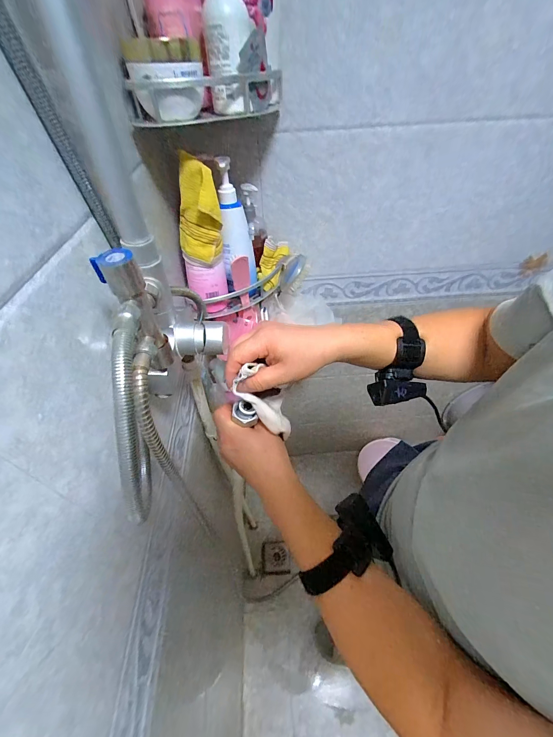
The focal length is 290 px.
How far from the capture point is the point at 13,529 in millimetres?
176

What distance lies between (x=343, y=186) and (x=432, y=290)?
1.253 feet

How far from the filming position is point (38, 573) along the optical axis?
0.19 meters

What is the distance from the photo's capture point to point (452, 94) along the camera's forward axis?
44.7 cm

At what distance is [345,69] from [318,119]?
66mm

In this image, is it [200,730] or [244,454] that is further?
[200,730]

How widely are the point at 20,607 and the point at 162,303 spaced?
25.6cm

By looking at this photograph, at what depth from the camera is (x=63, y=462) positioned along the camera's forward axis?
0.22 metres

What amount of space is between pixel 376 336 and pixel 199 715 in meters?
1.18

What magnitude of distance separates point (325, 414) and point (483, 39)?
40.03 inches

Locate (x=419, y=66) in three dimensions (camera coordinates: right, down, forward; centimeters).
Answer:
(20.4, -43.1, 42.0)

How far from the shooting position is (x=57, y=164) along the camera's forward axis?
236 mm

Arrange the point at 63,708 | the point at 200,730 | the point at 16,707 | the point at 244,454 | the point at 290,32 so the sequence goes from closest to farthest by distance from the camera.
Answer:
the point at 16,707, the point at 63,708, the point at 244,454, the point at 290,32, the point at 200,730

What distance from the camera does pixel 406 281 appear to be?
0.75 metres

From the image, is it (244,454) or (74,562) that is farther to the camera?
(244,454)

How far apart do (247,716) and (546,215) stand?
1504mm

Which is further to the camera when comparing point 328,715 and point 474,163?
point 328,715

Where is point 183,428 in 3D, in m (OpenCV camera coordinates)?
(-0.163, 0.105, 0.516)

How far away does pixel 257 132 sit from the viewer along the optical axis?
476 millimetres

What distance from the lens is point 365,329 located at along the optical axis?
339 mm

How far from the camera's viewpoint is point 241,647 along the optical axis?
3.105 feet

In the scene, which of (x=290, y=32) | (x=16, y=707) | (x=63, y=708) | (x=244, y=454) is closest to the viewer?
(x=16, y=707)

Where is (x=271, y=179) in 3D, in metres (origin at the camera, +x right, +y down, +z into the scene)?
(-0.009, -0.352, 0.547)
